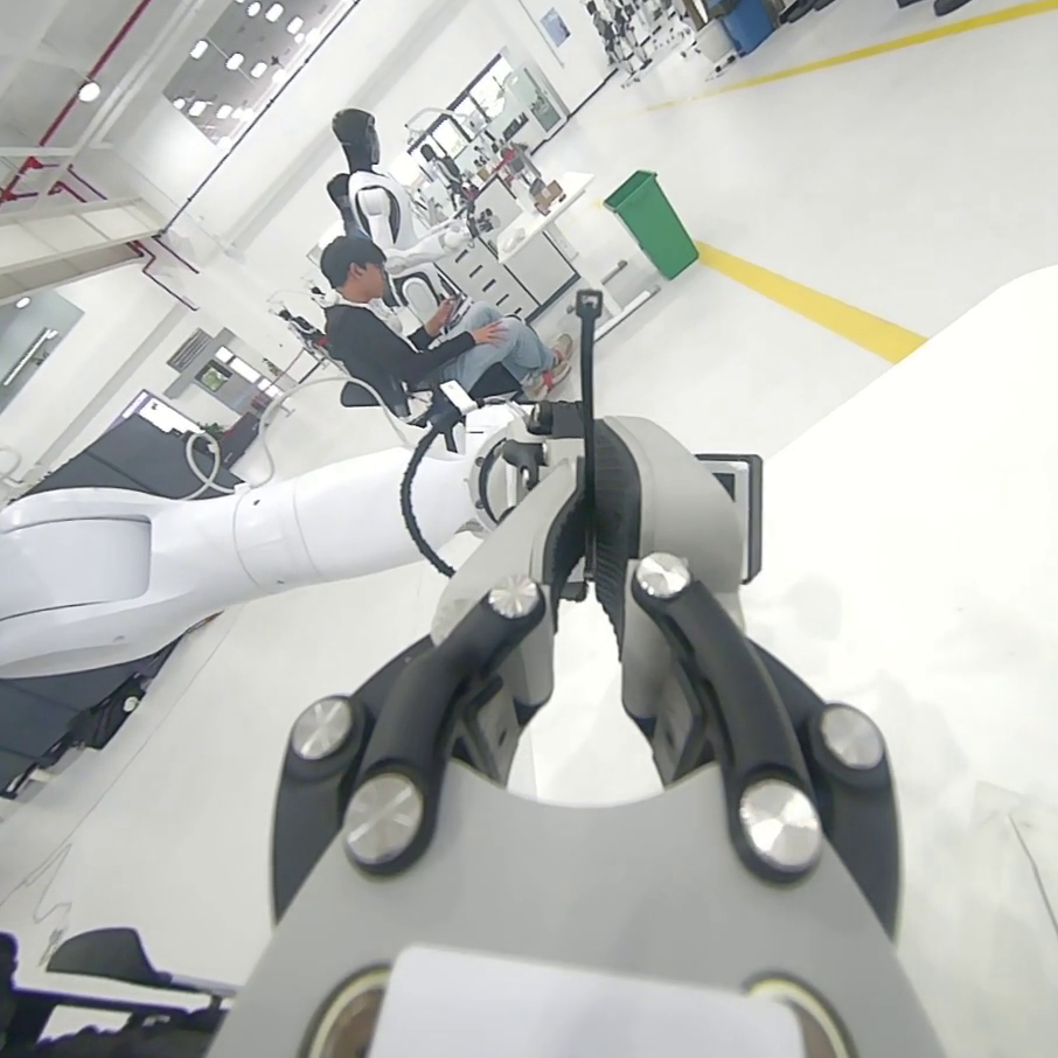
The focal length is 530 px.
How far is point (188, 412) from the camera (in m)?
5.39
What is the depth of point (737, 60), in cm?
434.6
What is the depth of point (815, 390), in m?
1.48
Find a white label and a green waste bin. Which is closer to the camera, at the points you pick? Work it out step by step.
White label: pixel (472, 1029), depth ≈ 4.4 cm
Green waste bin: pixel (638, 202), depth ≈ 238.2 cm
Compare the depths: 4.4 < 238.2
Answer: white label
